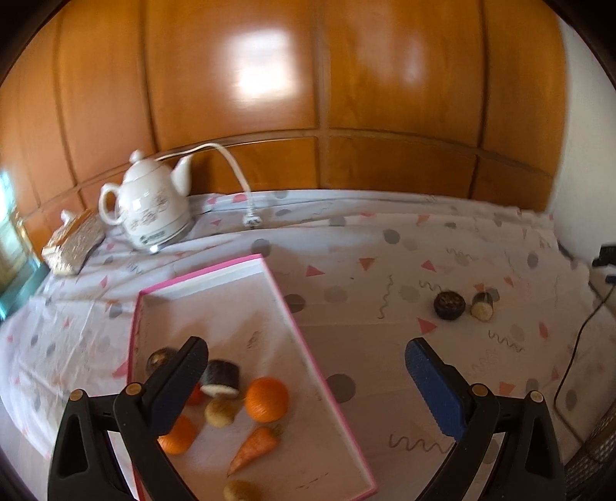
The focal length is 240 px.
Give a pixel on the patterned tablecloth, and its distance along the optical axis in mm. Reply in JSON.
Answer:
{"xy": [385, 269], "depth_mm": 339}

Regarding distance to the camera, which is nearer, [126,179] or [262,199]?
[126,179]

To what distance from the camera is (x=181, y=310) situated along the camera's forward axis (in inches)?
11.01

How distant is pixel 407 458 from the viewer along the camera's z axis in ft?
0.464

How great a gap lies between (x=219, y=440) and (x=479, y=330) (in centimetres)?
32.3

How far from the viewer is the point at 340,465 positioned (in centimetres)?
14.2

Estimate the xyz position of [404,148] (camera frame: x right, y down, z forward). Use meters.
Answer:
(0.213, -0.259, 0.434)

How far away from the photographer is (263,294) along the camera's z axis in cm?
29.7

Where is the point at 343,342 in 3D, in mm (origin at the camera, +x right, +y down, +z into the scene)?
(40, 80, 246)

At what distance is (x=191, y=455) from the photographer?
14.4cm

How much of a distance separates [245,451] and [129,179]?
1.530ft

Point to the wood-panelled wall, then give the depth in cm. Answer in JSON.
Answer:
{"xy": [308, 96], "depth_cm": 37.5}

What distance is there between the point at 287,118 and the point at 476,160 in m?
0.459

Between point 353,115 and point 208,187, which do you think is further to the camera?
point 208,187

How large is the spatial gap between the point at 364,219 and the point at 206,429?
379 millimetres

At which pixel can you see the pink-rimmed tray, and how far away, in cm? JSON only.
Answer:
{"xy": [292, 323], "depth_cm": 23.3}

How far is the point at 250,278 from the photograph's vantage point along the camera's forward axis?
0.321 meters

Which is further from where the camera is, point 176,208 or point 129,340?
point 176,208

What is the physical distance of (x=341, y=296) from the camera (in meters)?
0.300

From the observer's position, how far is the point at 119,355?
8.81 inches
